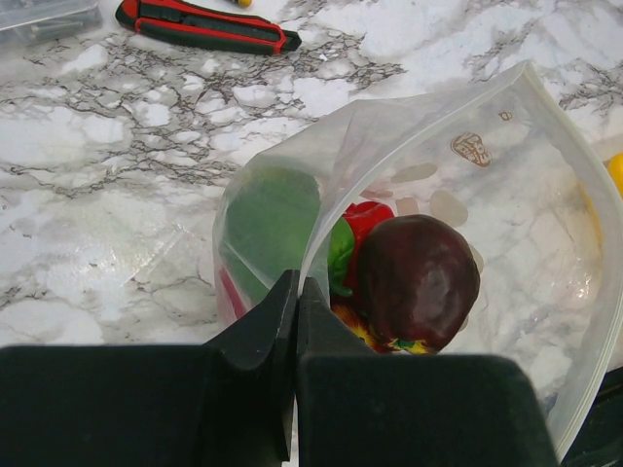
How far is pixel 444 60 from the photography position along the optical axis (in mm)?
418

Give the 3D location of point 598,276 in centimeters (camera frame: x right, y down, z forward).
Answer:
(33.3, 4.5, 44.1)

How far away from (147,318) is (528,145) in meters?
0.440

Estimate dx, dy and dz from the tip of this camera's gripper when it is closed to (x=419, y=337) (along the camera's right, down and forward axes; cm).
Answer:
(6.3, 3.5, 5.6)

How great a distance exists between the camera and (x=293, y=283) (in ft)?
0.425

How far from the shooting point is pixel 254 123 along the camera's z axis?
35.7 cm

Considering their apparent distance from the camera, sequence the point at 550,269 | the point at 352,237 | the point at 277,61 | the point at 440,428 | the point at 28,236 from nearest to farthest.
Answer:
the point at 440,428 → the point at 352,237 → the point at 28,236 → the point at 277,61 → the point at 550,269

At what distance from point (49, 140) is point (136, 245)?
0.112 meters

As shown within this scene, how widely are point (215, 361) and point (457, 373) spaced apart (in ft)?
0.076

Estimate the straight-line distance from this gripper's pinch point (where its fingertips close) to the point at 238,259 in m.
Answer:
0.087

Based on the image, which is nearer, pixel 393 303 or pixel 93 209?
pixel 393 303

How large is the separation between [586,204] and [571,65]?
17.4 centimetres

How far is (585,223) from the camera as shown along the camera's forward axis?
0.444m

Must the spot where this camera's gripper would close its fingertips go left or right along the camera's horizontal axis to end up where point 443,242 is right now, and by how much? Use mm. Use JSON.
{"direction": "right", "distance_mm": 80}

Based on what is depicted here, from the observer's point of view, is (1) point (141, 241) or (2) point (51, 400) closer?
(2) point (51, 400)

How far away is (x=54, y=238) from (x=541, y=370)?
49.2 cm

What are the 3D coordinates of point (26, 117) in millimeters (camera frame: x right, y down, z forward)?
(-236, -100, 310)

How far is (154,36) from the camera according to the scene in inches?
13.26

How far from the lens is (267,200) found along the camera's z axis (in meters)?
0.223

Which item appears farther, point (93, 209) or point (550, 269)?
point (550, 269)

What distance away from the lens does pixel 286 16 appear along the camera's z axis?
376 mm

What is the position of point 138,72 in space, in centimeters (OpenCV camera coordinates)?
(-15.6, -14.7, 33.5)

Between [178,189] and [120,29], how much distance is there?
15.2 cm

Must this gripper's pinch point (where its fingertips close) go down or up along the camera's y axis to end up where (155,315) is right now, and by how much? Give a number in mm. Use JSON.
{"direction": "down", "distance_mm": 46}

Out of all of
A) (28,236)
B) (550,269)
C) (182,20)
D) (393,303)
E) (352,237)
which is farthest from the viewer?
(550,269)

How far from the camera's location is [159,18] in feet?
1.074

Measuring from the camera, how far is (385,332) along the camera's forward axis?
21.2cm
